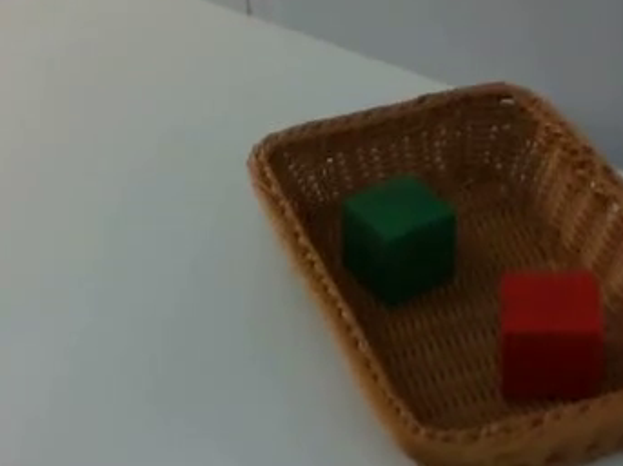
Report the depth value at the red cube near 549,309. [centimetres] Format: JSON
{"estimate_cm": 55.8}
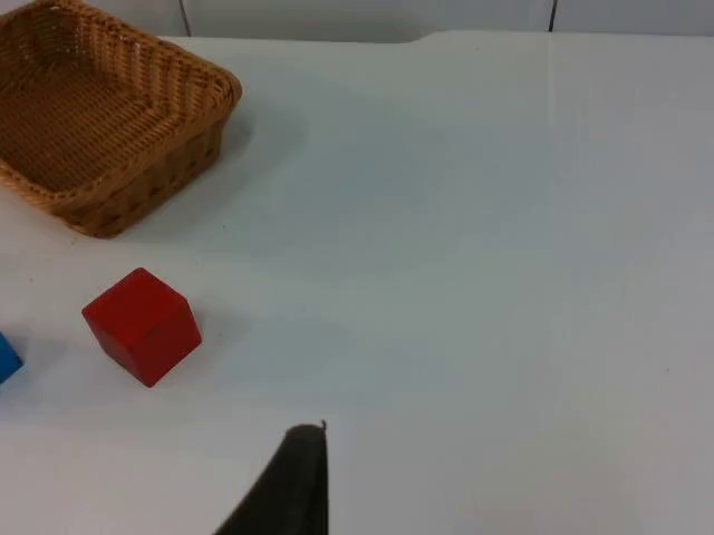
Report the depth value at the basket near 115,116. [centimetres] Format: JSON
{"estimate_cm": 63.7}
